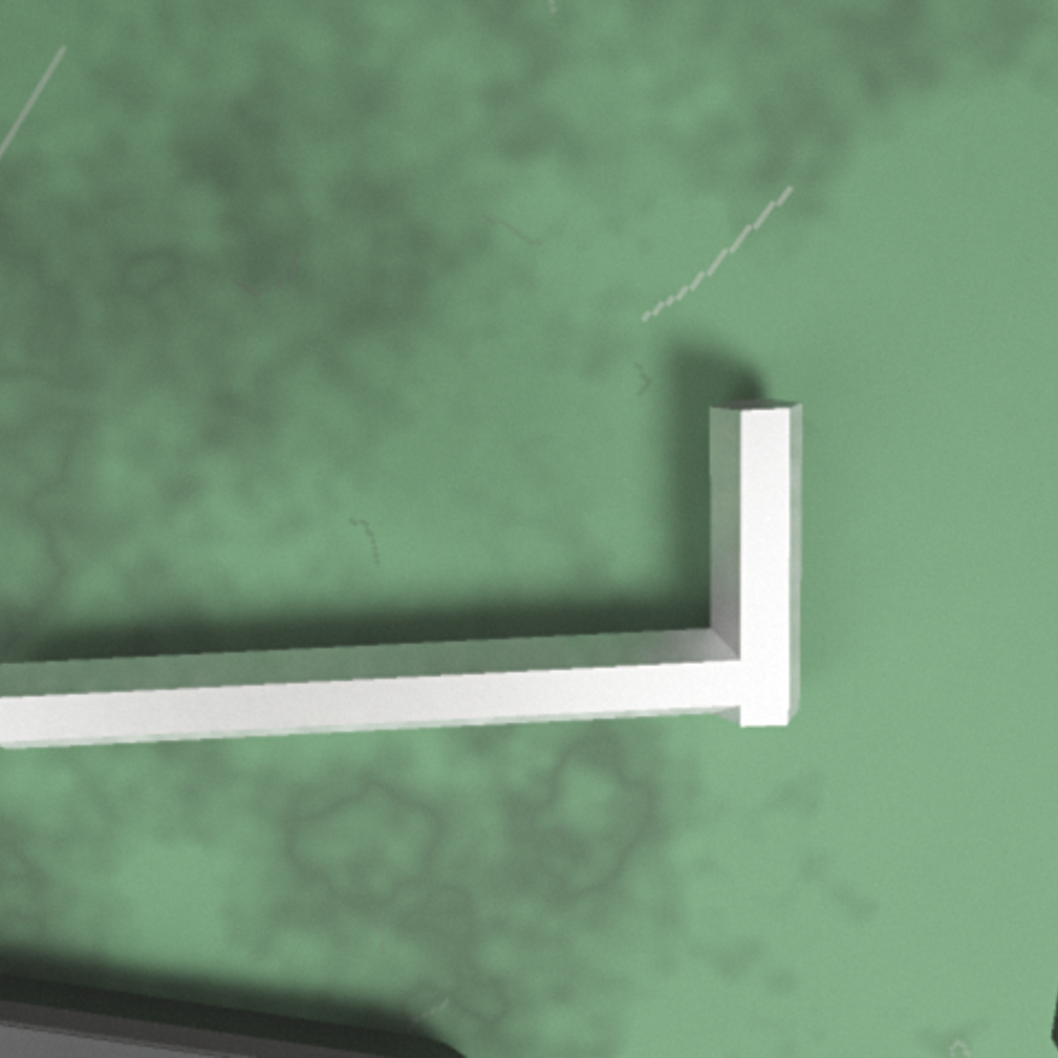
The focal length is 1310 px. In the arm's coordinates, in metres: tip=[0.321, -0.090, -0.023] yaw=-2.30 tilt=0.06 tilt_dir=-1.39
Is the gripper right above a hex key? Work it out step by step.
Hex key: at (479, 673)
Going straight down, the gripper lands at: (439, 768)
Error right in the image ≈ 0.004 m
Error up in the image ≈ 0.014 m
Image right, in the arm's axes = (cos(yaw), sin(yaw)) = (cos(-2.30), sin(-2.30)) = (-0.666, -0.746)
Image up, in the arm's axes = (-sin(yaw), cos(yaw)) = (0.746, -0.666)
Move = error right × image right + error up × image up = 0.004 × (-0.666, -0.746) + 0.014 × (0.746, -0.666) = (0.008, -0.012) m
New position = tip + move = (0.321, -0.090) + (0.008, -0.012) = (0.329, -0.102) m
Distance to move = √(0.008² + (-0.012)²) = 0.014 m
Lined up (within 0.02 m)? 0.014 < 0.02, so yes
